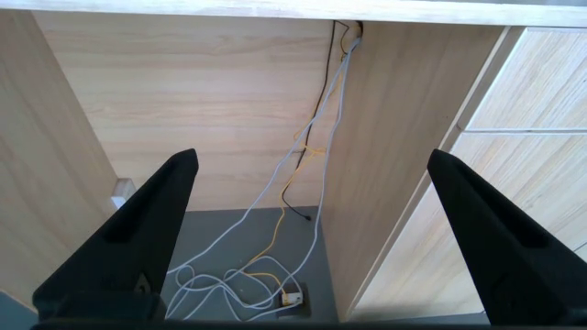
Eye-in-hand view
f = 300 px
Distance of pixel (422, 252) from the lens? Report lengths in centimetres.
Maybe 60.7cm.
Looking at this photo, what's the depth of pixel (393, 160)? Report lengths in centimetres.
56.3cm or so.
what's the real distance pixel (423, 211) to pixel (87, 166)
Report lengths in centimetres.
approx 89.7cm
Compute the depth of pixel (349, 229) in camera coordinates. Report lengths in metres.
Somewhere near 0.844m.
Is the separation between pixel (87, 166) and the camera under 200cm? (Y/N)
Y
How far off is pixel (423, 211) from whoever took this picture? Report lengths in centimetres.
It's roughly 50.1cm from the lens.
